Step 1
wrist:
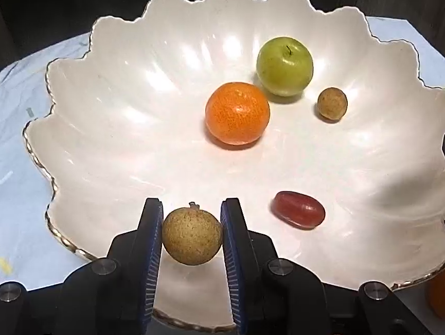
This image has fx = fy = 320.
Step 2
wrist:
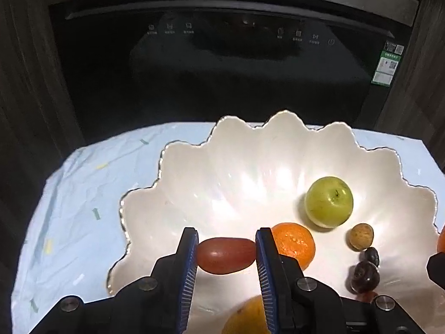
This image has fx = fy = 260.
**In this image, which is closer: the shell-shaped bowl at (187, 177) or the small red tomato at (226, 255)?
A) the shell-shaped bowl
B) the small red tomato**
B

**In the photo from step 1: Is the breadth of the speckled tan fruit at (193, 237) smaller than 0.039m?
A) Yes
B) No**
A

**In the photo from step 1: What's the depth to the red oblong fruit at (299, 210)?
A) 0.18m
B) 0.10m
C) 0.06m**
A

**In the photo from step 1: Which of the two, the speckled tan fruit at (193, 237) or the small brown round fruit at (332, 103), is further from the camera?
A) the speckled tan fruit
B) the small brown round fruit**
B

